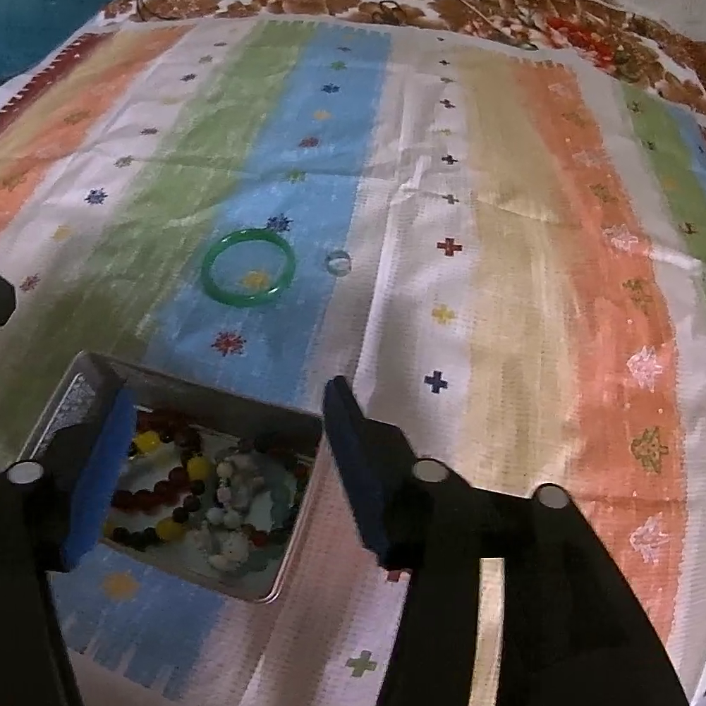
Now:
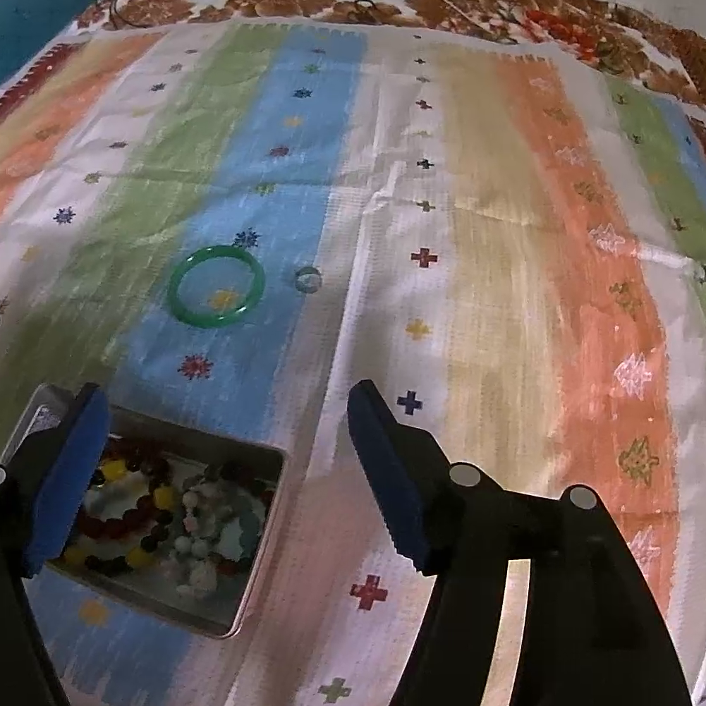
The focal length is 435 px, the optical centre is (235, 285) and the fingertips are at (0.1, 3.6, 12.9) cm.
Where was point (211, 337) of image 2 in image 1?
[244, 316]
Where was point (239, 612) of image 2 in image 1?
[276, 583]
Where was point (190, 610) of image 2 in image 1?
[222, 580]
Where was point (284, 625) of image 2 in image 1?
[313, 598]
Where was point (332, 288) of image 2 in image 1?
[361, 272]
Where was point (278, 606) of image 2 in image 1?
[307, 579]
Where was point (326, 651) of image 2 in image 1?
[354, 623]
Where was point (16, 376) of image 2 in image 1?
[47, 350]
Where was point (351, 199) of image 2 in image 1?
[379, 190]
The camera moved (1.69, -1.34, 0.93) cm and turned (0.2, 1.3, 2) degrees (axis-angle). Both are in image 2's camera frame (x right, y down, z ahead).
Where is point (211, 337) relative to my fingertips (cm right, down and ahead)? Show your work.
In image 1: (244, 316)
Lens distortion: small
Without the rotation = (244, 316) rotated by (-0.2, -1.3, -2) degrees = (235, 317)
Parallax in x = 235 - 211 = 24 px
Pixels from centre = 235 - 235 = 0 px
Depth = (focal length × move right - pixels from centre × move ahead) / parallax = (435 × 1.69 - 0 × 0.93) / 24 = (735.15 - 0) / 24 = 735.15 / 24 = 30.6 cm
Right of the camera = (x - centre x) × depth / focal length = (211 - 235) × 30.6 / 435 = -1.7 cm
Down from the camera = (y - centre y) × depth / focal length = (337 - 285) × 30.6 / 435 = 3.7 cm
Offset = (right, down, depth) - fingertips = (-1.7, 3.7, 30.6) - (0.1, 3.6, 12.9) = (-1.8, 0.1, 17.7) cm
Would closing now pinch that exact spot? no
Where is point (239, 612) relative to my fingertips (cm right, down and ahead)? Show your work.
In image 1: (276, 583)
Lens distortion: too large to triangulate
Depth by eye ≈ 14.1 cm
Right of the camera ≈ 0.2 cm
Down from the camera ≈ 13.4 cm
Offset = (right, down, depth) - fingertips = (0.2, 13.4, 14.1) - (0.1, 3.6, 12.9) = (0.1, 9.8, 1.2) cm
Would closing now pinch that exact spot? no
